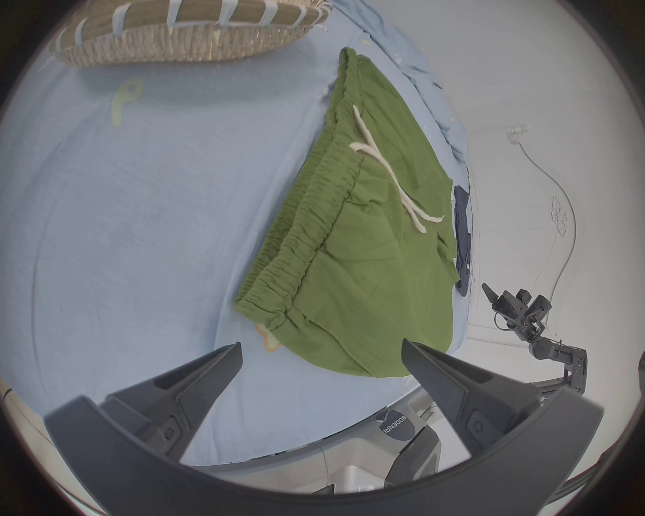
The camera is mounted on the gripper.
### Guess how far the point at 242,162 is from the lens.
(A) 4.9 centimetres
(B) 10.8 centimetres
B

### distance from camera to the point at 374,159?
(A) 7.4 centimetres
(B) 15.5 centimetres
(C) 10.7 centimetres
B

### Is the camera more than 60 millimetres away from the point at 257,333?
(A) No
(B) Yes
B

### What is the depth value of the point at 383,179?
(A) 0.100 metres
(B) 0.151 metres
B

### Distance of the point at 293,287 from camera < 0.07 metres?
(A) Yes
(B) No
B

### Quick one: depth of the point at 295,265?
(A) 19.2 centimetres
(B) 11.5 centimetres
B

